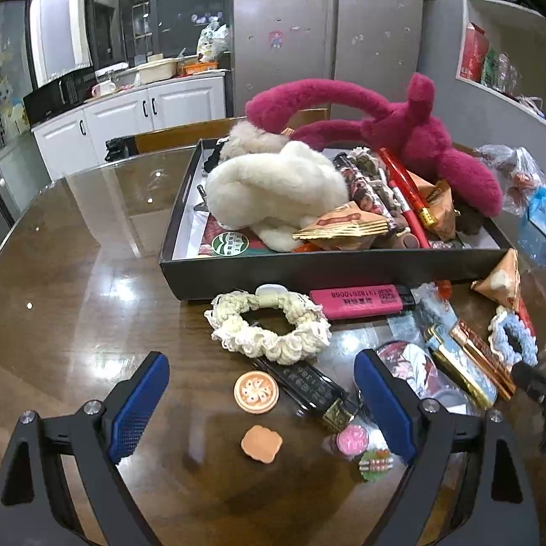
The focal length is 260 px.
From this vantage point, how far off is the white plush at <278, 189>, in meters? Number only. 0.153
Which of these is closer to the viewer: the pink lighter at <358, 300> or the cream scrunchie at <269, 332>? cream scrunchie
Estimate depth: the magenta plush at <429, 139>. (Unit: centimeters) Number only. 17.4
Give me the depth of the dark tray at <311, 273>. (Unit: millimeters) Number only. 161
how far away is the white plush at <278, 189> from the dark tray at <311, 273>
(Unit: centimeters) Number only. 5.7
